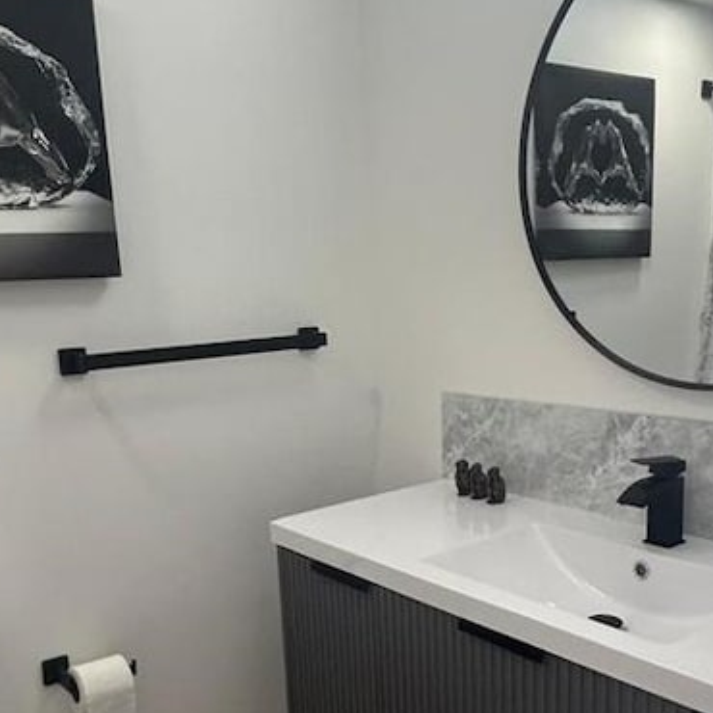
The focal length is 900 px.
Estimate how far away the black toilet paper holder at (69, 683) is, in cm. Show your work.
Opposite edges: (39, 673), (136, 677)
True size ≈ 19.7 cm
Size in pixels = √((136 - 39)² + (677 - 673)²) = 97 px
Depth = focal length · true size / size in pixels = 900 · 19.7 / 97 = 182.8 cm
